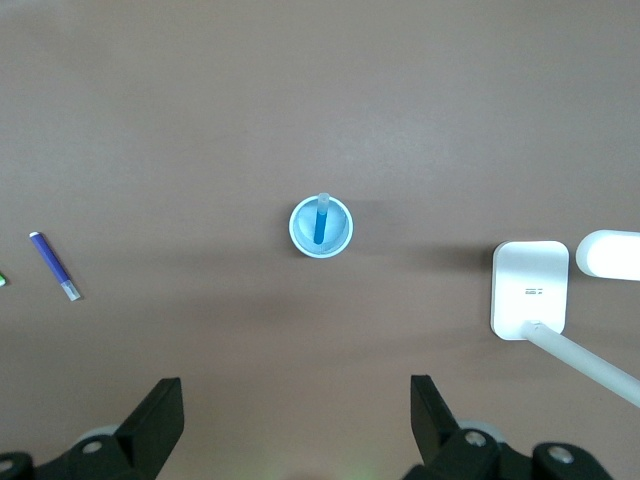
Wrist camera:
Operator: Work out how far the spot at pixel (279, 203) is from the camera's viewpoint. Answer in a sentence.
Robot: The estimated depth of the spot at pixel (279, 203) from the camera is 64.0 centimetres.
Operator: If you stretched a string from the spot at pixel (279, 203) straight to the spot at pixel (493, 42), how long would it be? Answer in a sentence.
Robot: Measured in 3D, the distance from the spot at pixel (279, 203) to the spot at pixel (493, 42) is 42.0 centimetres.
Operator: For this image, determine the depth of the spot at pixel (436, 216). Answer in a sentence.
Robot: Along the camera's viewing axis, the spot at pixel (436, 216) is 63.6 centimetres out.
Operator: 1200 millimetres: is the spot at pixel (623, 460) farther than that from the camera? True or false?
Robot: false
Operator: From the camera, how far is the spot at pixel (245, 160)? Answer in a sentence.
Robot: The camera is separated from the spot at pixel (245, 160) by 63.3 centimetres.
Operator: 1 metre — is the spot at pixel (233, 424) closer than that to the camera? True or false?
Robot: true
